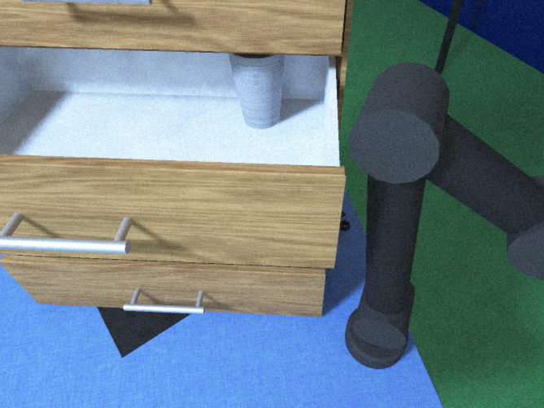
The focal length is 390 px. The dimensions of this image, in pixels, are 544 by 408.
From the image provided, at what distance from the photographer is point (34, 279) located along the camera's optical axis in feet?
2.05

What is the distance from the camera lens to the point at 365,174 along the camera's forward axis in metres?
2.17

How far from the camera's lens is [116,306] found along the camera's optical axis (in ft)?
2.19

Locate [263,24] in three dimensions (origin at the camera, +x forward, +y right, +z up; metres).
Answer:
(0.396, -0.008, 0.182)

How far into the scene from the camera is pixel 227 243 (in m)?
0.37

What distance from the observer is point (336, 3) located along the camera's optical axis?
1.223ft

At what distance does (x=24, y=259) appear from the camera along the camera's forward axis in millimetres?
593

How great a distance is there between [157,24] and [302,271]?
1.163ft

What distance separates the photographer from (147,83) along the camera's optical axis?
0.61 metres

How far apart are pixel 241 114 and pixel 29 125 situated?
29.7 cm

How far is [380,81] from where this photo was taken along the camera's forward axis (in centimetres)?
32.8

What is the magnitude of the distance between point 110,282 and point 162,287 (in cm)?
7.8

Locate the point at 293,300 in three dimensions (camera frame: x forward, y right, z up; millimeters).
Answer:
(607, 34, -151)

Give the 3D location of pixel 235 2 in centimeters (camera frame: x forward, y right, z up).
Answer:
(38.3, -3.5, 19.7)

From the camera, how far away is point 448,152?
31.3cm

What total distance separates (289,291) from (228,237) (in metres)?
0.26

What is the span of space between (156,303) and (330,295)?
291mm

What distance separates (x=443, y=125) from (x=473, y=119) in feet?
8.34
